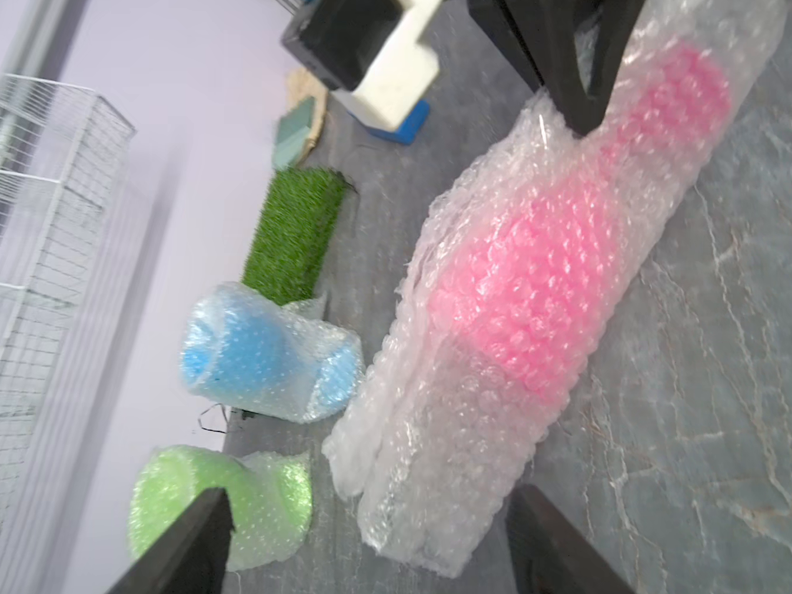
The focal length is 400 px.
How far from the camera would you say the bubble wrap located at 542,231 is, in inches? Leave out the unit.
6.6

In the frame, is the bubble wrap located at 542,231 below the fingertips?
no

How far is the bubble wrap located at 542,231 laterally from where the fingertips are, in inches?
3.0 to the right

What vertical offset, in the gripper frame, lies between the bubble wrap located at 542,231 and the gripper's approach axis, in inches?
1.2 up

